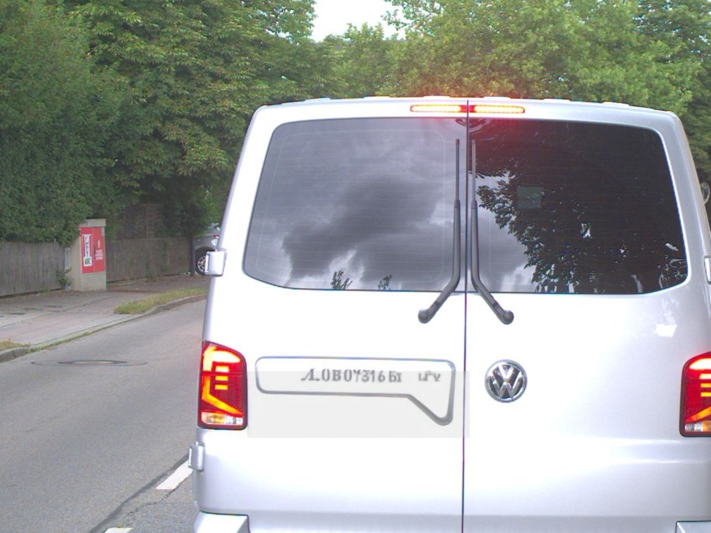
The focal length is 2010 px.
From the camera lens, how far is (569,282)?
6479mm

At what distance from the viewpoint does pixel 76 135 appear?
41093mm

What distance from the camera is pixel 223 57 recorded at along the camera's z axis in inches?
1829

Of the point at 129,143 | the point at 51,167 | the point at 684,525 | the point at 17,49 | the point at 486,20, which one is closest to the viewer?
the point at 684,525

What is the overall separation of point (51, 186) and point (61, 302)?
354cm

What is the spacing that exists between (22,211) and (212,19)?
10.7m

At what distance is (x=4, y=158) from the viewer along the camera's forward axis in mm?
33359

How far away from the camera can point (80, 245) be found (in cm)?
4305

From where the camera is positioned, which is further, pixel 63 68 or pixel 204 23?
pixel 204 23

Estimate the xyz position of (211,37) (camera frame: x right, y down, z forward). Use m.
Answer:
(-3.25, -5.12, 45.44)

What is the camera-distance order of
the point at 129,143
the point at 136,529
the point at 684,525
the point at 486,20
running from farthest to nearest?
the point at 486,20 > the point at 129,143 > the point at 136,529 > the point at 684,525

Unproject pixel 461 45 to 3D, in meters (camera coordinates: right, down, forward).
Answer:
(4.12, -8.51, 77.92)

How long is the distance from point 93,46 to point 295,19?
13733 mm

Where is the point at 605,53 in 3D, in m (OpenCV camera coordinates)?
(9.76, -8.29, 78.28)

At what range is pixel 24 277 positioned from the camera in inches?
1499

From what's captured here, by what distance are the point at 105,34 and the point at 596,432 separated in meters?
35.3

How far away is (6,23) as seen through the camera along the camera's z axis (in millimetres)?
35247

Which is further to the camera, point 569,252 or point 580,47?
point 580,47

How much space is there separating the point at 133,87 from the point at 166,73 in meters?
0.95

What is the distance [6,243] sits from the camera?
1351 inches

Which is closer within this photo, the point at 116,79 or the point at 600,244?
the point at 600,244

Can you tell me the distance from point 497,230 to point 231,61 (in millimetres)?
40232

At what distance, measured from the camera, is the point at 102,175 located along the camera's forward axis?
4375 centimetres
